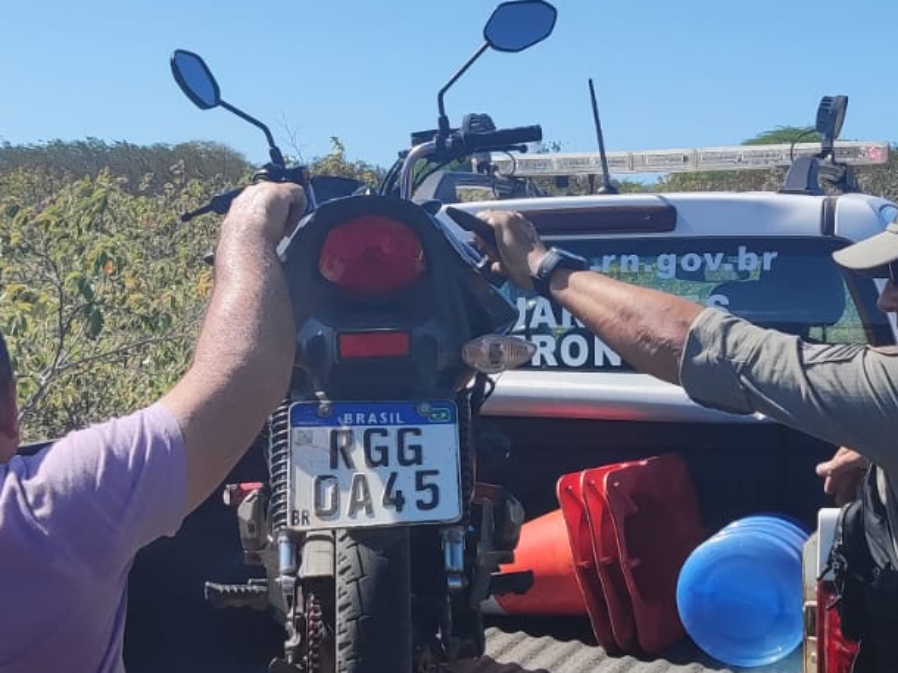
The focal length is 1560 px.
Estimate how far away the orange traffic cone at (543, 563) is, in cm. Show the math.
Endpoints: (552, 509), (552, 618)
Real size ≈ 32.5 cm
Apparent size = 618 − 509 = 109 px
Distance from the camera = focal length × real size / apparent size = 1560 × 32.5 / 109 = 465.1 cm
